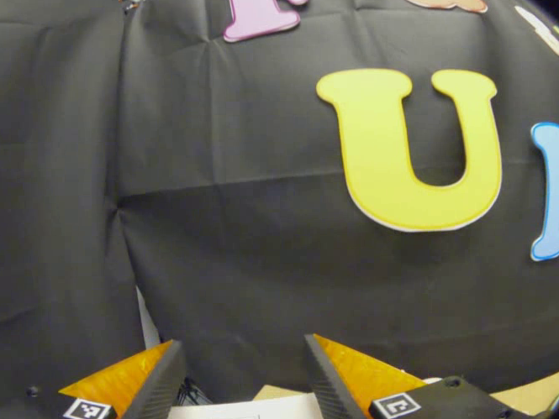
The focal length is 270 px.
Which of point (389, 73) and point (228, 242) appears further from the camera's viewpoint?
point (228, 242)

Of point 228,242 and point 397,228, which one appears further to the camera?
point 228,242

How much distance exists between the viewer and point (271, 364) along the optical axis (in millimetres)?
556

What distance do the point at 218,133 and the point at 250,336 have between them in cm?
52.7

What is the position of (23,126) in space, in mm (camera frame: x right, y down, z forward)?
(-546, -223, 359)

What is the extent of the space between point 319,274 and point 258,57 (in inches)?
21.10

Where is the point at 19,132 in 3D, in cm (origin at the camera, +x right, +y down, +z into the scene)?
(-55.0, -20.6, 35.2)

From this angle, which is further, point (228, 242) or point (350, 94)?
point (228, 242)

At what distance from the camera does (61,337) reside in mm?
399

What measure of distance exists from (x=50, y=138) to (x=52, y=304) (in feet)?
1.431

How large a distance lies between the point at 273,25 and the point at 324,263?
1.977ft

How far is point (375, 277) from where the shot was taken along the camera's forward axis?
0.485 m

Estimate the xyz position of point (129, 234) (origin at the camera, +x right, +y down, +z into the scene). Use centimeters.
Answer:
(-38.0, 7.1, 60.3)

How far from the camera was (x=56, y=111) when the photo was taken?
0.432 meters

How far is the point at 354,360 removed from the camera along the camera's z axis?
111mm

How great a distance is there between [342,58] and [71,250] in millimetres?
756

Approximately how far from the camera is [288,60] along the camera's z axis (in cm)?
48.6

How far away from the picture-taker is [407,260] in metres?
0.465

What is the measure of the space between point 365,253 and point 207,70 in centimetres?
56.5

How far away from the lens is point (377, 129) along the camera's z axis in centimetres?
45.3

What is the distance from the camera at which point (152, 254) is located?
599 millimetres
